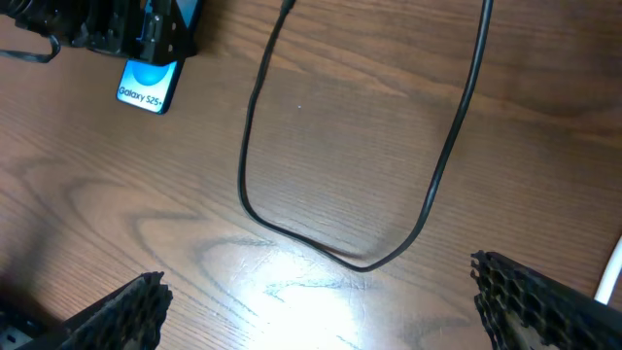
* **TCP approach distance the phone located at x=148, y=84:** 30.0 centimeters
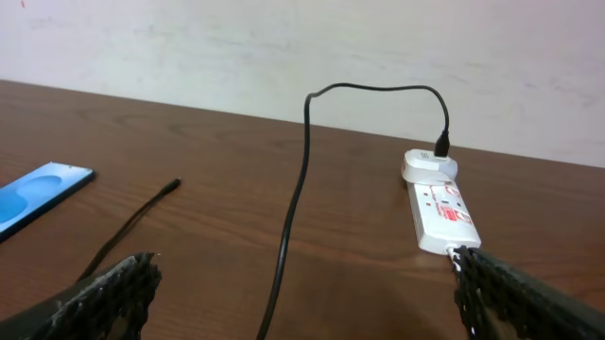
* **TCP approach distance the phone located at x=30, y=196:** 23.4 centimeters
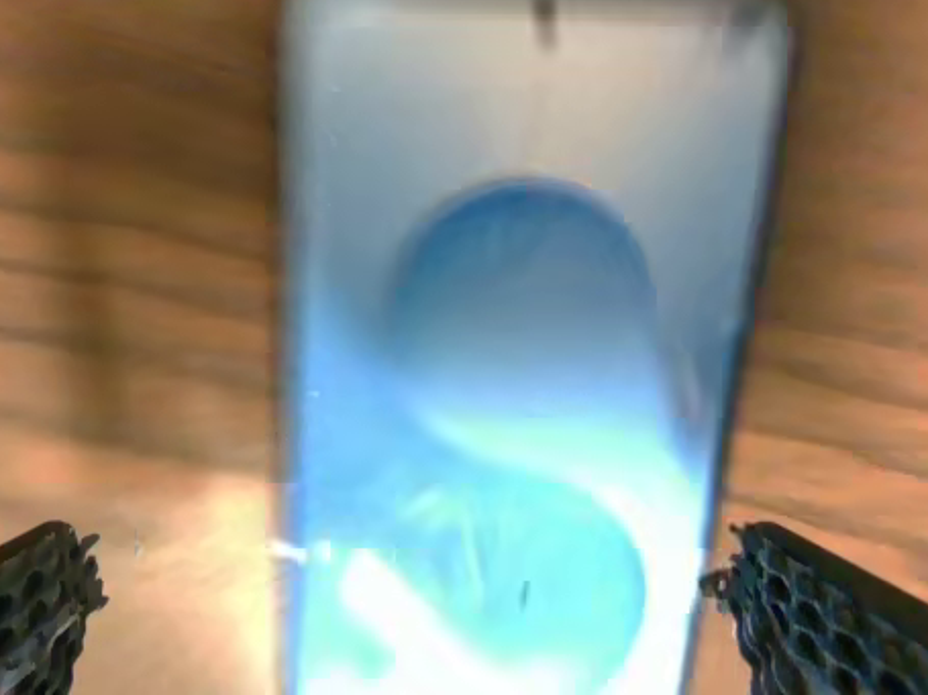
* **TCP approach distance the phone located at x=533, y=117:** 4.1 centimeters
